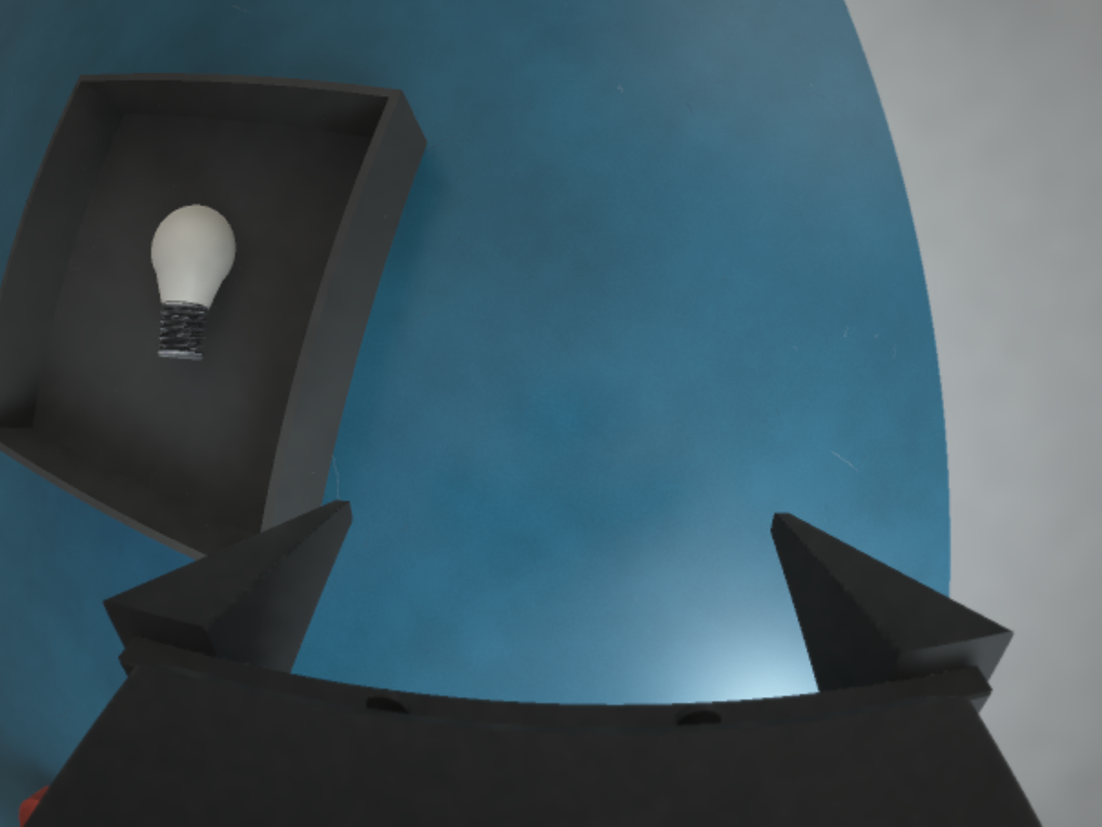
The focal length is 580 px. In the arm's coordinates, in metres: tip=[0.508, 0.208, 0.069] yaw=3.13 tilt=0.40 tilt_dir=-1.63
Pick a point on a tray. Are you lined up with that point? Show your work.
Tray: pixel (104, 305)
Going straight down, the gripper lands at: (561, 486)
Gap right in the picture ≈ -0.182 m
Gap up in the picture ≈ 0.058 m
Picture right, in the arm's axes = (cos(yaw), sin(yaw)) = (cos(3.13), sin(3.13)) = (-1.000, 0.012)
Picture up, in the arm's axes = (-sin(yaw), cos(yaw)) = (-0.012, -1.000)
Move = gap right × picture right + gap up × picture up = -0.182 × (-1.000, 0.012) + 0.058 × (-0.012, -1.000) = (0.181, -0.060) m
Goal = tip + move = (0.508, 0.208) + (0.181, -0.060) = (0.689, 0.148) m
Length of the move = √(0.181² + (-0.060)²) = 0.191 m
Lined up (within 0.02 m)? 0.191 ≥ 0.02, so no
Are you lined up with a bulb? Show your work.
Bulb: pixel (190, 274)
Going straight down, the gripper lands at: (561, 486)
Gap right in the picture ≈ -0.118 m
Gap up in the picture ≈ 0.062 m
Picture right, in the arm's axes = (cos(yaw), sin(yaw)) = (cos(3.13), sin(3.13)) = (-1.000, 0.012)
Picture up, in the arm's axes = (-sin(yaw), cos(yaw)) = (-0.012, -1.000)
Move = gap right × picture right + gap up × picture up = -0.118 × (-1.000, 0.012) + 0.062 × (-0.012, -1.000) = (0.117, -0.063) m
Goal = tip + move = (0.508, 0.208) + (0.117, -0.063) = (0.625, 0.145) m
Length of the move = √(0.117² + (-0.063)²) = 0.133 m
Lined up (within 0.02 m)? 0.133 ≥ 0.02, so no
